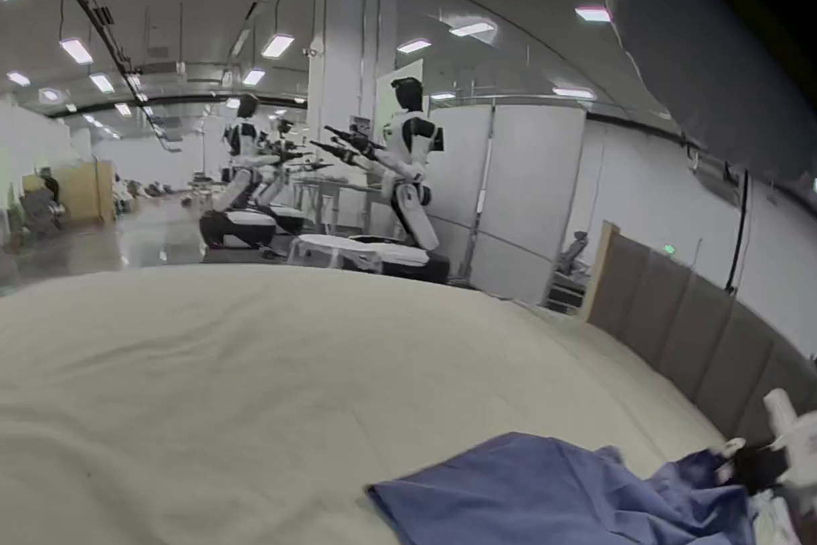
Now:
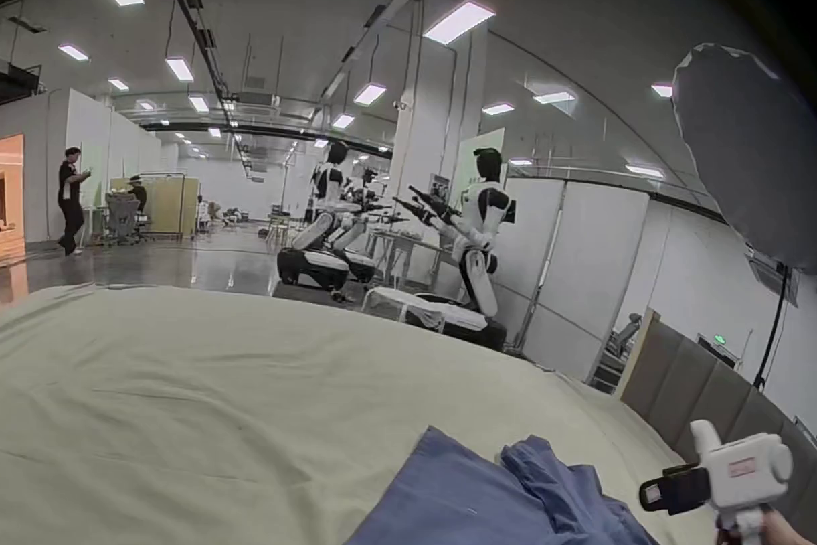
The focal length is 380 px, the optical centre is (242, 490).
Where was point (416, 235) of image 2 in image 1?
[342, 178]
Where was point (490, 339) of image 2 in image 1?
[434, 273]
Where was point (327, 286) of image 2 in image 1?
[255, 245]
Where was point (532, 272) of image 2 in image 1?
[469, 201]
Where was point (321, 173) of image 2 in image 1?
[233, 129]
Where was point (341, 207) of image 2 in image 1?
[259, 161]
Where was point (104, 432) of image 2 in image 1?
out of view
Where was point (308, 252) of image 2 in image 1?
[231, 213]
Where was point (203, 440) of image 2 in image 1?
[28, 507]
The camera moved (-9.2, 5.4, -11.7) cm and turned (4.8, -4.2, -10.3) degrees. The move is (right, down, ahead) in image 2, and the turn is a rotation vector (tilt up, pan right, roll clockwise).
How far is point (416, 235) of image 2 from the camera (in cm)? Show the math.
Match in image 1: (342, 178)
Lens distortion: too large to triangulate
Depth by eye ~ 289.3 cm
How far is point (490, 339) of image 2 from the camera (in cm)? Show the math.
Match in image 1: (434, 273)
Lens distortion: too large to triangulate
Depth by eye ~ 214.4 cm
